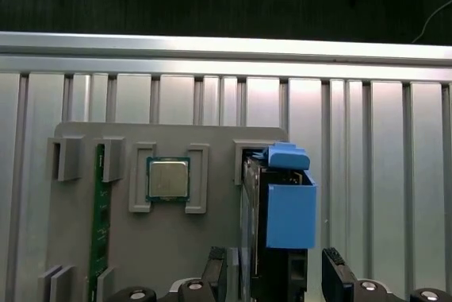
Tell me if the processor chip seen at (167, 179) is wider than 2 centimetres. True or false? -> True.
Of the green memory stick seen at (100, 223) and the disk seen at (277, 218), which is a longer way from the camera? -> The green memory stick is the more distant one.
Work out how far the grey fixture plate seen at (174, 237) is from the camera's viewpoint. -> That's 26.9 centimetres.
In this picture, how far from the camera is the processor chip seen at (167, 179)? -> Depth: 26.0 centimetres.
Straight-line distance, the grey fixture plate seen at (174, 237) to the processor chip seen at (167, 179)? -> The distance is about 5.3 centimetres.
